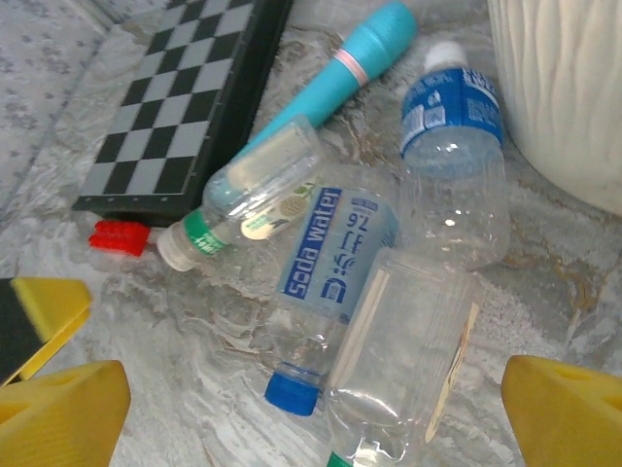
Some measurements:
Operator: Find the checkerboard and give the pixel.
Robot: column 175, row 107
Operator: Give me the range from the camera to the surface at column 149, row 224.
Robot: 15.6 inches
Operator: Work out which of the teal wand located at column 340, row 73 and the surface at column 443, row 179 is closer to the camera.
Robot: The surface at column 443, row 179
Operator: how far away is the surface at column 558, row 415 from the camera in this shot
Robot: 2.9 inches
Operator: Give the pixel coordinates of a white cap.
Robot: column 446, row 54
